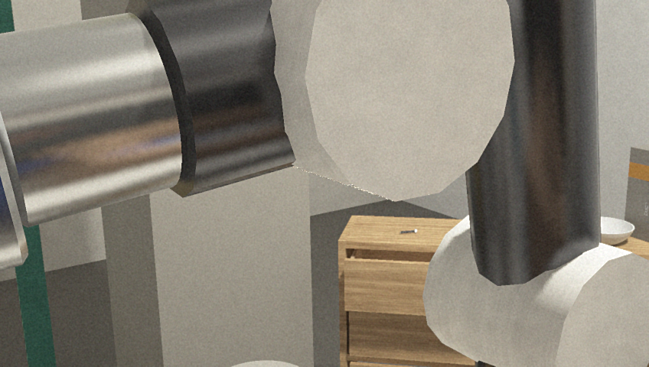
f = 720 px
depth offset the spot at pixel (467,365) relative to the spot at pixel (382,33)	142.1 cm
the spot at pixel (474,345) depth	38.9 cm
the spot at pixel (415,319) to the spot at pixel (474,345) dist	126.0 cm
